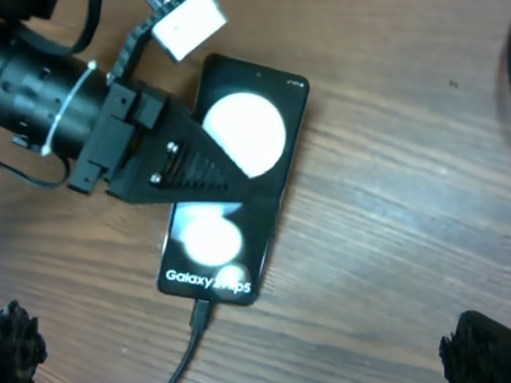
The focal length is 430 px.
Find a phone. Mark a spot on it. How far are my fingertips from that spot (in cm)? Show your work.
Where the fingertips would meet: pixel (249, 331), depth: about 9.5 cm
Phone: pixel (251, 98), depth: about 30.1 cm
Ahead = object depth - fingertip depth = 30.1 - 9.5 = 20.6 cm
Right of the fingertips: about 0.1 cm
Down from the fingertips: about -8.9 cm
Distance = sqrt(ahead^2 + right^2 + down^2) = sqrt(20.6^2 + 0.1^2 + (-8.9)^2) = 22.4 cm
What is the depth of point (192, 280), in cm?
30.1
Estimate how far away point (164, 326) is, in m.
0.32
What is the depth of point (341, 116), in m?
0.31
